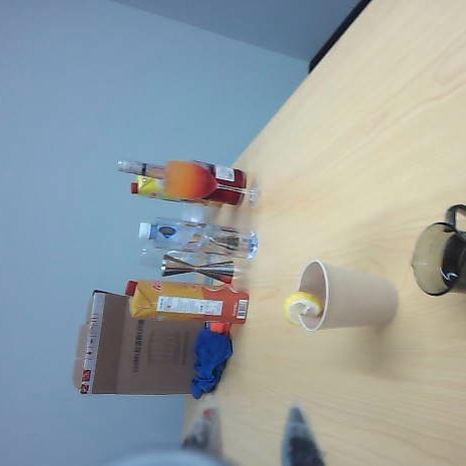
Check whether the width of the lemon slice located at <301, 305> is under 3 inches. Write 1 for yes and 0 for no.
1
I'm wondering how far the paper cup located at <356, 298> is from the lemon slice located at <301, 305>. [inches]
2.6 inches.
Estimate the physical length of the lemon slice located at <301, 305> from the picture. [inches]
1.6 inches.
